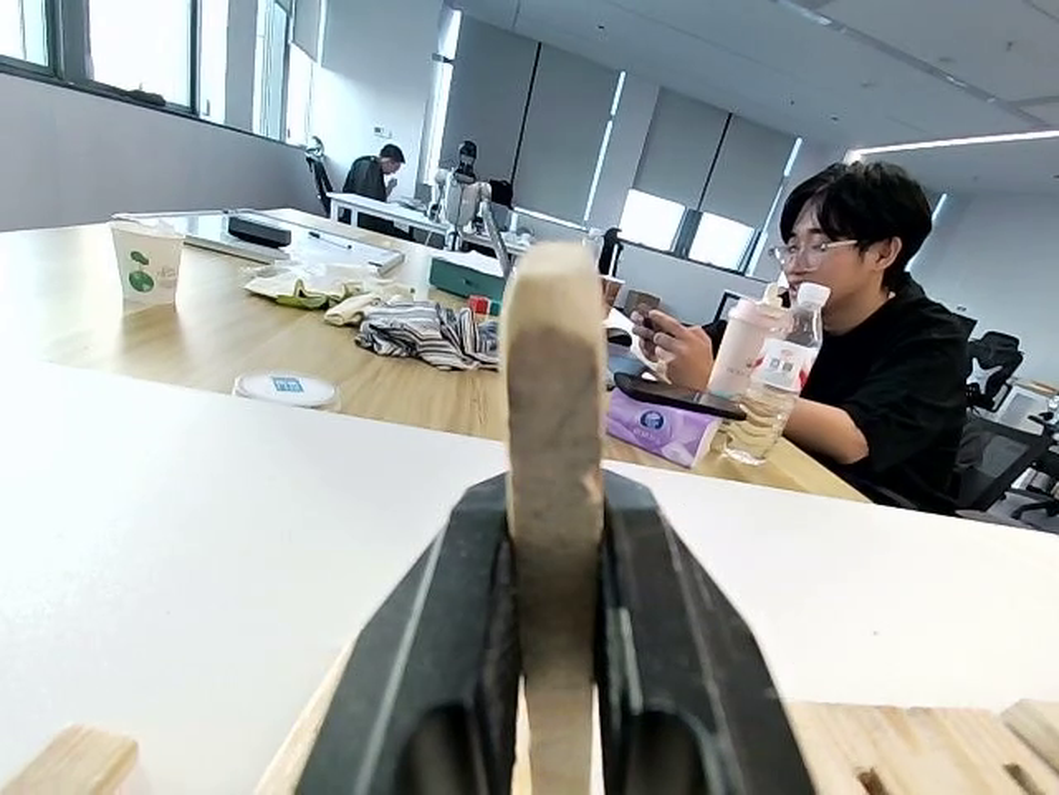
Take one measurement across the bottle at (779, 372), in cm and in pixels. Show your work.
Physical size ≈ 6.1 cm
Opposite edges: (757, 363), (804, 383)
Apparent size = sqrt((804 - 757)^2 + (383 - 363)^2) = 51 px
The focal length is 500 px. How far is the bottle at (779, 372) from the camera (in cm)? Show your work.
Distance from the camera = focal length * physical size / apparent size = 500 * 6.1 / 51 = 59.8 cm
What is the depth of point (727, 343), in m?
0.693
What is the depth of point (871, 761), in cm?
21.9
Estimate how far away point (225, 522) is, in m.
0.291
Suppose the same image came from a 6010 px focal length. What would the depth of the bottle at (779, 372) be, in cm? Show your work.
Distance from the camera = focal length * physical size / apparent size = 6010 * 6.1 / 51 = 718.8 cm
